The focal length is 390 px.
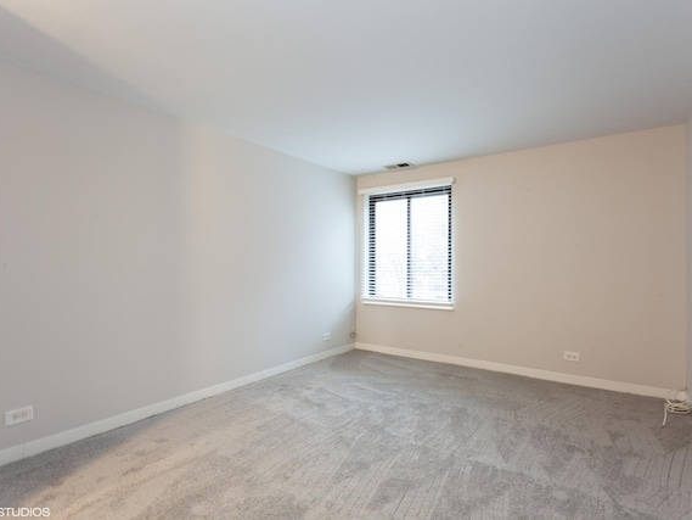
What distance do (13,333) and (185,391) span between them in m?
1.41

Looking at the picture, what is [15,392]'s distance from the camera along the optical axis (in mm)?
2453

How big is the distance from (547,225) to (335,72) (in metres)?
2.94

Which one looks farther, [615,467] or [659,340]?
[659,340]

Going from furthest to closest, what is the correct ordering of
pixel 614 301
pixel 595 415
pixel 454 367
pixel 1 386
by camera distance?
pixel 454 367
pixel 614 301
pixel 595 415
pixel 1 386

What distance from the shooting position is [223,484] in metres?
2.21

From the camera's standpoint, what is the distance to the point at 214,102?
10.3 feet

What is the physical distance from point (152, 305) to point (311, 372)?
1.97 m

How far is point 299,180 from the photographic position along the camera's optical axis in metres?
4.72

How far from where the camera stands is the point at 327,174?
5.17 meters

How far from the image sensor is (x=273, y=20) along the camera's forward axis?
81.6 inches

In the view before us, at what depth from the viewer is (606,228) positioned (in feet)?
12.9

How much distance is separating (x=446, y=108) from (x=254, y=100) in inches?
62.2

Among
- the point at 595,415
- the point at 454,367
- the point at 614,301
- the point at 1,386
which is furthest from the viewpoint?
the point at 454,367

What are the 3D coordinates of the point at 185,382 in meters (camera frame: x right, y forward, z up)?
(-1.44, 3.46, -1.10)

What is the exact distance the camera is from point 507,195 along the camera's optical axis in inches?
177

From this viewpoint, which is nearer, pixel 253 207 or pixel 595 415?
pixel 595 415

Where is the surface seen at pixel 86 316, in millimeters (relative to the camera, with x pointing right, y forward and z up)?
(-1895, 2807, -409)

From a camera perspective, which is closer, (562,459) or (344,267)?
(562,459)

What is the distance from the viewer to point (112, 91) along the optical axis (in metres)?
2.91

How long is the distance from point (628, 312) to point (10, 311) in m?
5.12

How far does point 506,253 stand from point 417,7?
3189 millimetres

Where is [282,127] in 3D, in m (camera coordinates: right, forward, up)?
(-0.60, 3.65, 1.25)
